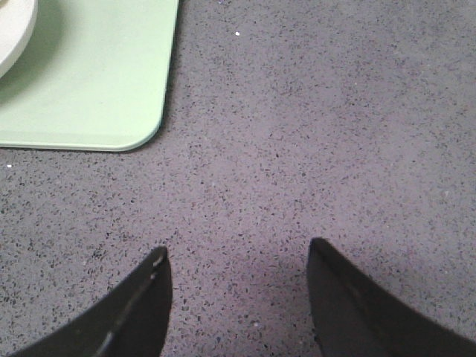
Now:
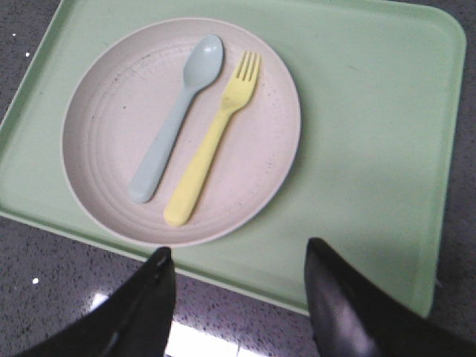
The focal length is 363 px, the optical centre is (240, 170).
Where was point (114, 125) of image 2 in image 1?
out of view
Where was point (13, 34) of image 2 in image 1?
out of view
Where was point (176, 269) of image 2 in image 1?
out of view
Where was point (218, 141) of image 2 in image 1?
out of view
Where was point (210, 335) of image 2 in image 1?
out of view
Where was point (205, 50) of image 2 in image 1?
out of view
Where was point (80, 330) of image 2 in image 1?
on the gripper
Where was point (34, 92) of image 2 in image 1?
out of view
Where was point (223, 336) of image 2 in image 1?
out of view
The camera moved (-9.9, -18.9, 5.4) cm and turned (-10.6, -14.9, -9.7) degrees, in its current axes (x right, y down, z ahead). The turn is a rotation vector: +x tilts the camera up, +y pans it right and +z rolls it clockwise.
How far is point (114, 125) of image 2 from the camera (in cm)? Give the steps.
In image 1: out of view, so can't triangulate
Estimated depth ≈ 33.3 cm
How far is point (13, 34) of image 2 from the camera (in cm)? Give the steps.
In image 1: out of view, so can't triangulate
Estimated depth ≈ 39.5 cm
